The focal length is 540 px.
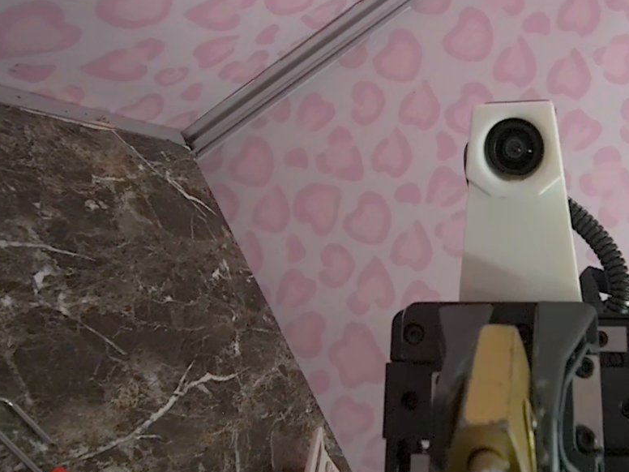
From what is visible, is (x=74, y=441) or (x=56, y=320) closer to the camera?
(x=74, y=441)

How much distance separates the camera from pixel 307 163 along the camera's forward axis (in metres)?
0.838

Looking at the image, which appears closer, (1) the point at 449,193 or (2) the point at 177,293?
(2) the point at 177,293

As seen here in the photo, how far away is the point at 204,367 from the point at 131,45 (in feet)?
1.089

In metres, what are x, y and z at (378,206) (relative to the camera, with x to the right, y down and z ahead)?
(0.095, -0.040, 0.795)

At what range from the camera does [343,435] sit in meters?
0.817

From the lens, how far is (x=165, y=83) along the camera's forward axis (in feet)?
2.466

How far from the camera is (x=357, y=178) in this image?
2.650 ft

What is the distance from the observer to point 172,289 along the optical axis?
645 mm

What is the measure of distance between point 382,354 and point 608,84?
0.475 metres

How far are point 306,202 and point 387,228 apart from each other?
0.127 meters

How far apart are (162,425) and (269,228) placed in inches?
14.52

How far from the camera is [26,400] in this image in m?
0.462

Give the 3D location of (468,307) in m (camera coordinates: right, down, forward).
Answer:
(0.054, 0.024, 0.186)

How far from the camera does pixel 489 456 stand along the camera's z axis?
0.089 metres

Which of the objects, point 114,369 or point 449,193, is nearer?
point 114,369

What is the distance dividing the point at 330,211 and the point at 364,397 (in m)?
0.257

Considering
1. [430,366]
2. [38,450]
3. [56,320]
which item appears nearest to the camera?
[430,366]

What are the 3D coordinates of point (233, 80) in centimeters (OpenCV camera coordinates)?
(-10.1, -20.0, 80.5)

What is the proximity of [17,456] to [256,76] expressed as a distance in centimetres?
53.3

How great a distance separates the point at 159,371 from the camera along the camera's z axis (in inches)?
22.39

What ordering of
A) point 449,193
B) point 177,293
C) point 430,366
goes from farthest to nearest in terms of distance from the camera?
1. point 449,193
2. point 177,293
3. point 430,366

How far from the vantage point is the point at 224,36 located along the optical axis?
2.351 feet
